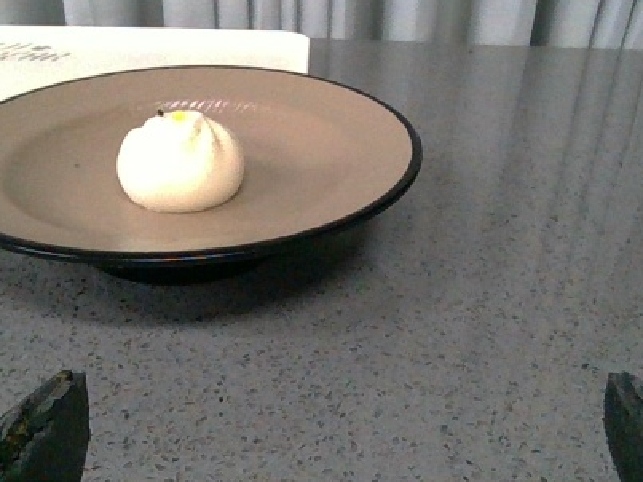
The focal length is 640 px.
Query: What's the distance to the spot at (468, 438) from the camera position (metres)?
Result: 0.207
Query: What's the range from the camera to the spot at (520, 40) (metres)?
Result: 0.704
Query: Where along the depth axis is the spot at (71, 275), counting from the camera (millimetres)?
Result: 279
